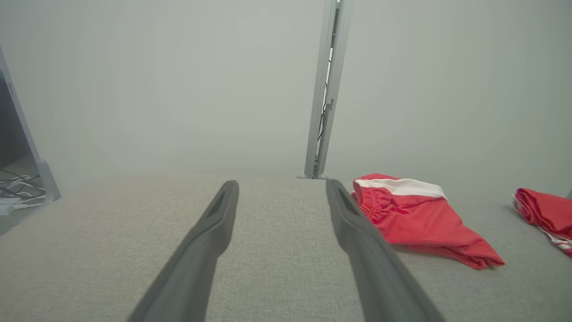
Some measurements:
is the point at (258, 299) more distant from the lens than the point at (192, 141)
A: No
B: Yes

A: No

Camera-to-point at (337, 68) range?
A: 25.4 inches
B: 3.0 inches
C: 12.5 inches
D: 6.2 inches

A: 25.4 inches

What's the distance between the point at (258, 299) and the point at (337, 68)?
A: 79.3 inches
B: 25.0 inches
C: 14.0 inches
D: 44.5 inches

B: 25.0 inches

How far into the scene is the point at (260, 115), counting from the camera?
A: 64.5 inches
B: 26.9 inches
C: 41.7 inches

B: 26.9 inches

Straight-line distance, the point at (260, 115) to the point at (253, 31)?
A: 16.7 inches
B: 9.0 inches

B: 9.0 inches

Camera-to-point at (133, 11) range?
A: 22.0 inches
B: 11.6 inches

A: 22.0 inches

